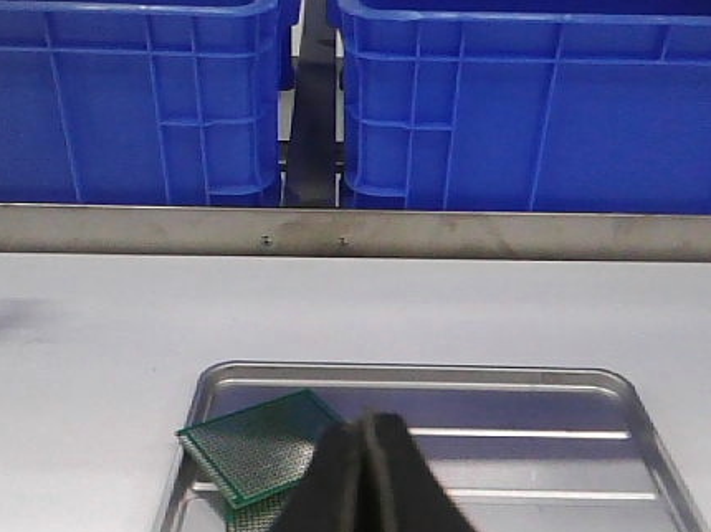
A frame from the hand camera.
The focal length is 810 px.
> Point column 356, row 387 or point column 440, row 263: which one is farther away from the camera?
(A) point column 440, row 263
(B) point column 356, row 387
A
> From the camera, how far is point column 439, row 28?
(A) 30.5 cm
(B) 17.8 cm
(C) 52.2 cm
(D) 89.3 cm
C
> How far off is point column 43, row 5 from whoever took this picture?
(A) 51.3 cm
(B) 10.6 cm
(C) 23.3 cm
A
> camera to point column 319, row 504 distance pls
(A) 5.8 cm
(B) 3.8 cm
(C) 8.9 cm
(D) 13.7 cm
C
